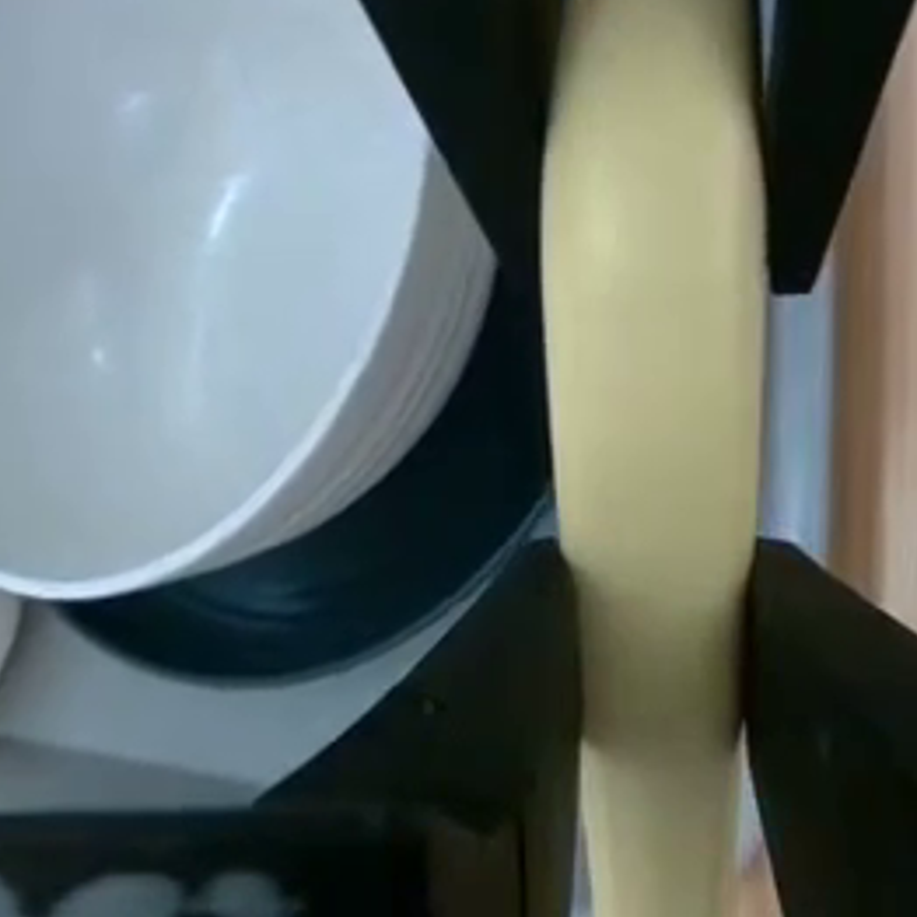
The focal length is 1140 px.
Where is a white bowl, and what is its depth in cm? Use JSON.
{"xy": [166, 285], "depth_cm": 27.4}
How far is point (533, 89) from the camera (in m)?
0.099
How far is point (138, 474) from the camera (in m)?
0.247
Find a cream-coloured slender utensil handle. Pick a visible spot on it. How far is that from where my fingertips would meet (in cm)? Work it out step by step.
Where the fingertips would meet: pixel (672, 602), depth ≈ 11.0 cm
Cream-coloured slender utensil handle: pixel (656, 292), depth ≈ 9.4 cm
Forward = object depth − fingertip depth = 9.4 − 11.0 = -1.6 cm
Right of the fingertips ≈ -0.3 cm
Down from the fingertips ≈ -2.8 cm
Straight-line distance = √(forward² + right² + down²) = √((-1.6)² + (-0.3)² + (-2.8)²) = 3.2 cm
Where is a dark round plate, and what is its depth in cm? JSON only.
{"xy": [292, 614], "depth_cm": 25.1}
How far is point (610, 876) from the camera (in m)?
0.108
